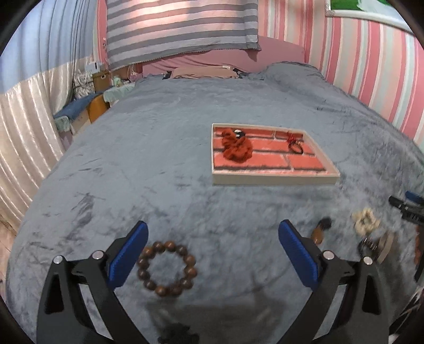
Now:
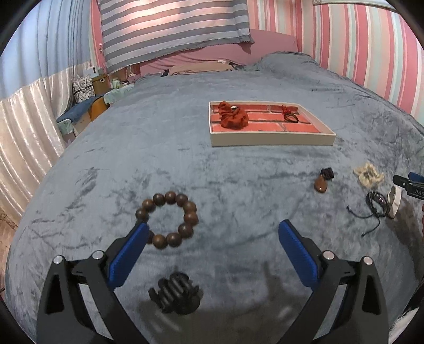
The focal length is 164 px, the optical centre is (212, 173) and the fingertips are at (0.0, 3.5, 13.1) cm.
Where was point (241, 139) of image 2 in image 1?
[243, 180]
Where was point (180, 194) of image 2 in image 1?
[180, 245]
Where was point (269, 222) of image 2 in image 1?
[263, 277]
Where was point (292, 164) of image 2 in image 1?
[292, 211]
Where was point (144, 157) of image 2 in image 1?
[142, 190]
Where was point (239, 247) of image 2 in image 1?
[234, 298]
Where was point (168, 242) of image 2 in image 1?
[170, 293]
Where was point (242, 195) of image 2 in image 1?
[240, 247]
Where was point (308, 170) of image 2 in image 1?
[307, 218]
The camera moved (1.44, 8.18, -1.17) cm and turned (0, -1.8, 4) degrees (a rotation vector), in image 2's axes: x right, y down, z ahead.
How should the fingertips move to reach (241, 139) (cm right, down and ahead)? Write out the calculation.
Match in image 1: (243, 180)
Lens distortion: small
Corrected for the turn = (243, 180) rotated by (0, 1.8, -4) degrees = (249, 178)
Shift in y = 178 - 139 = 39 px
Pixels from centre = 178 - 173 = 5 px
Depth = (focal length * move down - pixels from centre * move ahead) / shift = (164 * 8.18 - 5 * (-1.17)) / 39 = (1341.52 - (-5.85)) / 39 = 1347.37 / 39 = 34.5 cm
Right of the camera: about 6.2 cm
Down from the camera: about -7.3 cm
Offset = (right, down, depth) - fingertips = (6.2, -7.3, 34.5) - (0.0, 3.5, 13.1) = (6.2, -10.8, 21.4) cm
Between the fingers? no
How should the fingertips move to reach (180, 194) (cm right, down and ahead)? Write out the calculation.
Match in image 1: (180, 245)
Lens distortion: too large to triangulate
Estimated depth: about 24.3 cm
Right of the camera = (x - centre x) * depth / focal length = (180 - 212) * 24.3 / 164 = -4.7 cm
Down from the camera = (y - centre y) * depth / focal length = (194 - 173) * 24.3 / 164 = 3.1 cm
Offset = (right, down, depth) - fingertips = (-4.7, 3.1, 24.3) - (0.0, 3.5, 13.1) = (-4.7, -0.4, 11.2) cm
Between the fingers? no
